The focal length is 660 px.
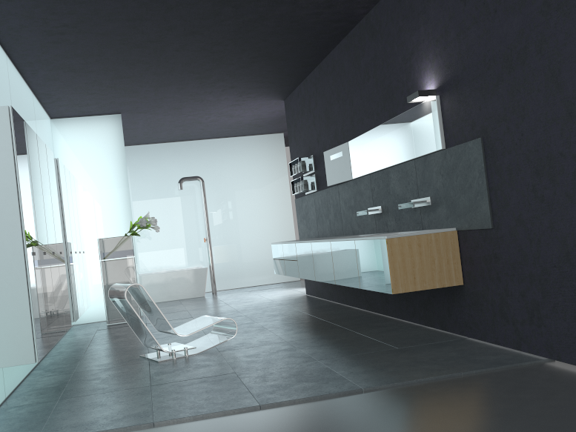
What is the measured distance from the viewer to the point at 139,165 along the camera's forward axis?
52.1 feet

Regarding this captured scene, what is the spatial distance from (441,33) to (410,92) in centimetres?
92

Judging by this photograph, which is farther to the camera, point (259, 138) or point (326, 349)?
point (259, 138)

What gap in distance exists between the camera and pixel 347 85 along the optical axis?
9.14m

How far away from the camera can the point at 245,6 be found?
734 centimetres

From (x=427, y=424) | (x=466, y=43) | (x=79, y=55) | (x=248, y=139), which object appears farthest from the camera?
(x=248, y=139)

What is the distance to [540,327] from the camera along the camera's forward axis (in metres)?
5.28

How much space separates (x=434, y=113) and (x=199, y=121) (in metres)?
8.04

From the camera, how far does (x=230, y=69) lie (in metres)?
9.95

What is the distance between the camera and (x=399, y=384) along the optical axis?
196 inches

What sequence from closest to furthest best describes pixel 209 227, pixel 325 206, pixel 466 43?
pixel 466 43 → pixel 325 206 → pixel 209 227

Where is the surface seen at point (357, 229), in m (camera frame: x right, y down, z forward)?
(0.98, 0.19, 9.29)

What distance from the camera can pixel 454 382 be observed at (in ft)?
16.0

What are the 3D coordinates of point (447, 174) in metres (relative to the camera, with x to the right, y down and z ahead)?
(1.56, -0.41, 6.51)

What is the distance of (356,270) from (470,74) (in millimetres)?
2442

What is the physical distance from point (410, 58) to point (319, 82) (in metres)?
3.41

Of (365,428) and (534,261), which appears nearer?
(365,428)

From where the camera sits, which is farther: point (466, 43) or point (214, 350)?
point (214, 350)

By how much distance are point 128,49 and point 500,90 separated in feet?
16.0

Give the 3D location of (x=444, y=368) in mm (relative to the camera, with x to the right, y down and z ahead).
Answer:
(1246, 1219, 5282)

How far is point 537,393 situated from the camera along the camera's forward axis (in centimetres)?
437

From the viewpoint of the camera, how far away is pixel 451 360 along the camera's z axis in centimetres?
556

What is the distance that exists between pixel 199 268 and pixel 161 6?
28.3 ft
